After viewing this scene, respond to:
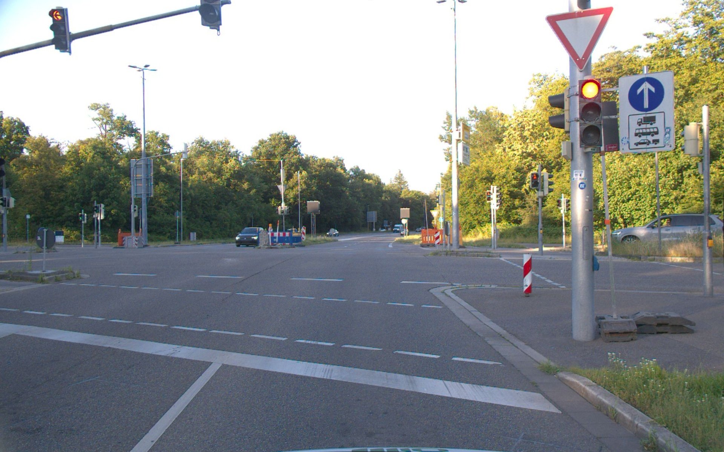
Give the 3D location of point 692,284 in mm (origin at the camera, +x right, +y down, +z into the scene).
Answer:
(7172, 1324, 13470)

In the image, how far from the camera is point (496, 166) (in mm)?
63897

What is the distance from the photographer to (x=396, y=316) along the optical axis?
31.9 feet

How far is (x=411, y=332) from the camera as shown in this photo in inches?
333

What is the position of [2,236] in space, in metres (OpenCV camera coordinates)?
(-37.28, 1.42, 62.15)

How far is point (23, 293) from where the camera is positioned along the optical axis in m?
13.5

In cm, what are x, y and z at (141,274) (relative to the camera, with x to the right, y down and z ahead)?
(-682, 150, 1833)

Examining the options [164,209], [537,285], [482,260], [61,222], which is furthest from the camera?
[164,209]

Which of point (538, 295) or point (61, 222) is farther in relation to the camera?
point (61, 222)

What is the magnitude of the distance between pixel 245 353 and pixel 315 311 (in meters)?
3.20

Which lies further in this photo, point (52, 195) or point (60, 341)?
point (52, 195)

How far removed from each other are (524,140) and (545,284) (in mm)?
55616

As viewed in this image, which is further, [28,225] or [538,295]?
[28,225]

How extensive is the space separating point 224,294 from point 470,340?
6.57 m

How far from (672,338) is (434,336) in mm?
2960

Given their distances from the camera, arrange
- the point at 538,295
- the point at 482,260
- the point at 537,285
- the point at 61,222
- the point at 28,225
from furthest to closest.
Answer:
1. the point at 61,222
2. the point at 28,225
3. the point at 482,260
4. the point at 537,285
5. the point at 538,295

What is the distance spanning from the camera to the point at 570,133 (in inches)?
317

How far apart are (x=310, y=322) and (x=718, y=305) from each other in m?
6.83

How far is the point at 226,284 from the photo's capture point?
14990 millimetres

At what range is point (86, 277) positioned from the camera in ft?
58.7

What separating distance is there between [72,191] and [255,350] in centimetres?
6742

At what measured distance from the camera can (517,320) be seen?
928 centimetres

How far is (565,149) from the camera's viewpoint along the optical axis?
788cm
